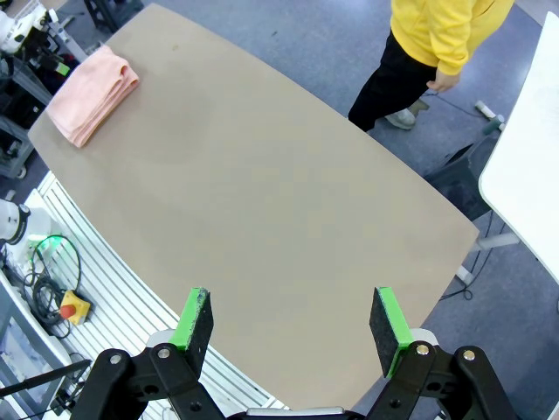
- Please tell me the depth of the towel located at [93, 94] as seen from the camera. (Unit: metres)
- ~0.699 m
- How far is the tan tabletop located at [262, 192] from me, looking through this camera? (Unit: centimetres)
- ~70.0 cm
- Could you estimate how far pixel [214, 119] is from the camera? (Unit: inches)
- ~29.0 in
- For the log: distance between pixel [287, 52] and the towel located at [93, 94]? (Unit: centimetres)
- ~137.1 cm
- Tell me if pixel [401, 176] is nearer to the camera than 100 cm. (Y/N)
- Y
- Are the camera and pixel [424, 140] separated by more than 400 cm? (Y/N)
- N
